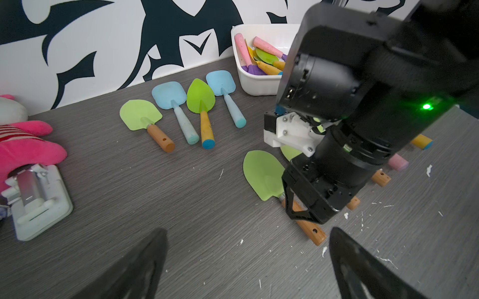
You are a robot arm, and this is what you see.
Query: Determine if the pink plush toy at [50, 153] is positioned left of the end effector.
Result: yep
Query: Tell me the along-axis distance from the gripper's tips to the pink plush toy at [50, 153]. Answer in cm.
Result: 19.6 cm
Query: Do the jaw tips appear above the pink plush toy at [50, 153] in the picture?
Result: nope
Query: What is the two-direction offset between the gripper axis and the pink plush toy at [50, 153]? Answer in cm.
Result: 34.4 cm left, 6.0 cm down
